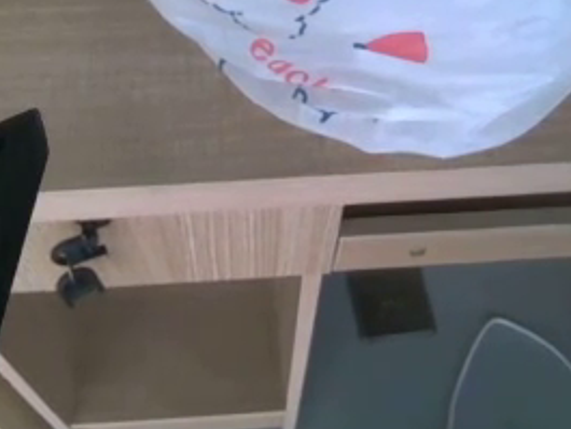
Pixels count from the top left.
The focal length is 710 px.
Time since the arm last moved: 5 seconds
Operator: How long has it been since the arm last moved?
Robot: 5 seconds
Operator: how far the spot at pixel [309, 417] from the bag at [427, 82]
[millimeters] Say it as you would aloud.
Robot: Seven hundred ninety-two millimetres.
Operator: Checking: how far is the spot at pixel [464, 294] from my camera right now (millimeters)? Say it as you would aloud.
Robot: One thousand one hundred twenty-four millimetres.
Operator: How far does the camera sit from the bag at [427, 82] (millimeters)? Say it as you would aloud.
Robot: Three hundred ten millimetres.
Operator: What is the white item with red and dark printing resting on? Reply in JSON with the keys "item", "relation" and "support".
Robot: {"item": "white printed item", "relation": "on", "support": "wooden desktop"}
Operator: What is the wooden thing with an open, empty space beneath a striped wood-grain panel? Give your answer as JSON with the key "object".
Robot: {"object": "desk or cabinet"}
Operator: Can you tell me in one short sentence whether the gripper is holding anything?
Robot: No object can be seen held in the gripper in this view.
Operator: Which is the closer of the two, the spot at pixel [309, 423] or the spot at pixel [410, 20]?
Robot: The spot at pixel [410, 20].
